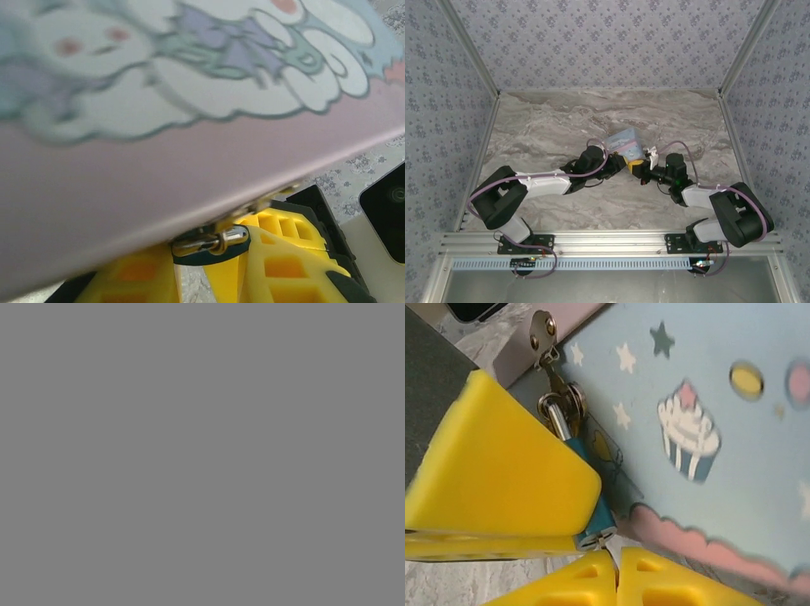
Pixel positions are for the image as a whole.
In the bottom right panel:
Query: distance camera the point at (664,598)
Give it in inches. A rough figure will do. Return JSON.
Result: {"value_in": 3}
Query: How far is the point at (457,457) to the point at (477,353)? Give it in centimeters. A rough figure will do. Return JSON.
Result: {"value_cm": 52}
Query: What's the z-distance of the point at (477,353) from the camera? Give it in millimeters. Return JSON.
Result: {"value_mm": 541}
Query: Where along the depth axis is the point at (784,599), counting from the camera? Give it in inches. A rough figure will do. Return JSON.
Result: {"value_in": 7}
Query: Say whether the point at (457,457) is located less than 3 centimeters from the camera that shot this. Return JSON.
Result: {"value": false}
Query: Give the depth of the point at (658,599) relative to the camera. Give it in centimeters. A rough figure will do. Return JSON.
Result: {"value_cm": 7}
